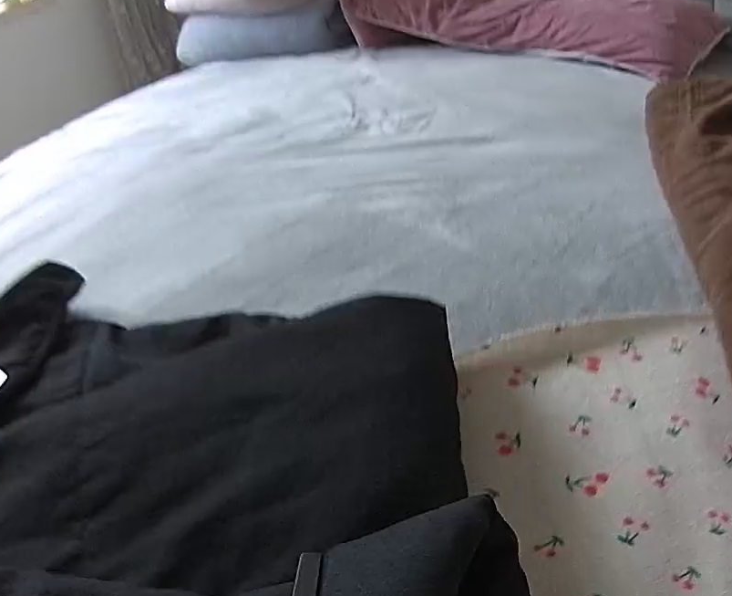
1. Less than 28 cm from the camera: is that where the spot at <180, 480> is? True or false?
true
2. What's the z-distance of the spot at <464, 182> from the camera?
47.2 cm
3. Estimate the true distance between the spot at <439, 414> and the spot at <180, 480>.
9.4 cm
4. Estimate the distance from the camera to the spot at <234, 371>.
21.4 cm
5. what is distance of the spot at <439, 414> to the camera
19.8 cm
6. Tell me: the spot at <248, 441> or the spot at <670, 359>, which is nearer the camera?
the spot at <248, 441>
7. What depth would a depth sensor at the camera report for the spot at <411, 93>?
76.7 cm
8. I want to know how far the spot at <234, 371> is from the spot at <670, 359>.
21.4 cm
